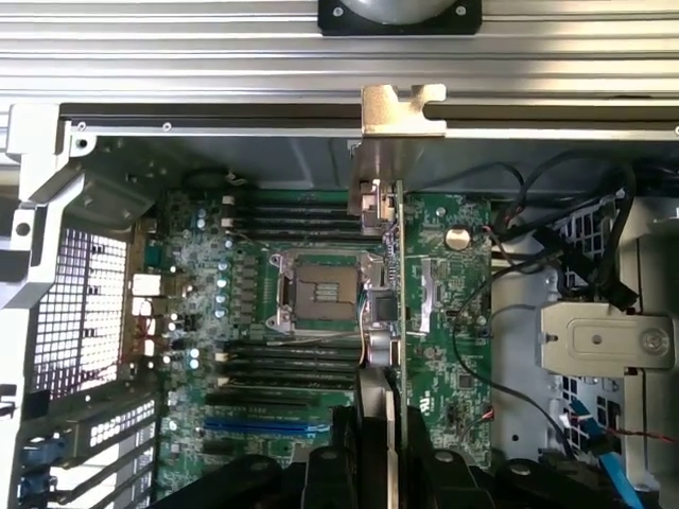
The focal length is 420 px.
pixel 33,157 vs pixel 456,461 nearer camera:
pixel 456,461
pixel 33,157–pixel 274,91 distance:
23.3 centimetres
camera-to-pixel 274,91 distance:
41.0 centimetres
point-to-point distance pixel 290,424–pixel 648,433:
25.8 centimetres
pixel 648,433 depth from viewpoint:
26.4 centimetres
